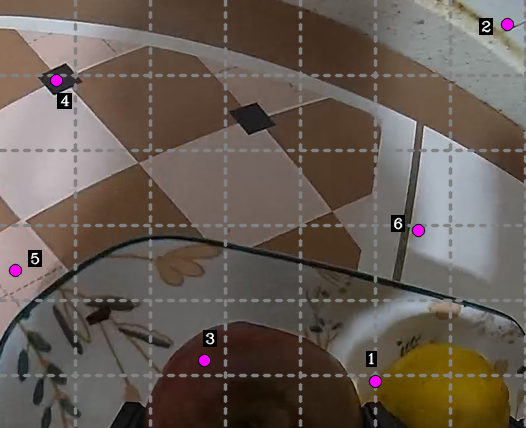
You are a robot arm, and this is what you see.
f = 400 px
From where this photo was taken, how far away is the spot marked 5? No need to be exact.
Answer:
134 mm
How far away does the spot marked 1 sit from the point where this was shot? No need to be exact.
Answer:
165 mm
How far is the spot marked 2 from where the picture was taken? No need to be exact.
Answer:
153 mm
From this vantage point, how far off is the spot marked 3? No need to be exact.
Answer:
98 mm
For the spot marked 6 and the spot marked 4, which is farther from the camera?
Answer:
the spot marked 6
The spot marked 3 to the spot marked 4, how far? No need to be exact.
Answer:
128 mm
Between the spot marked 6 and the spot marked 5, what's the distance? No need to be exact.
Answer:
182 mm
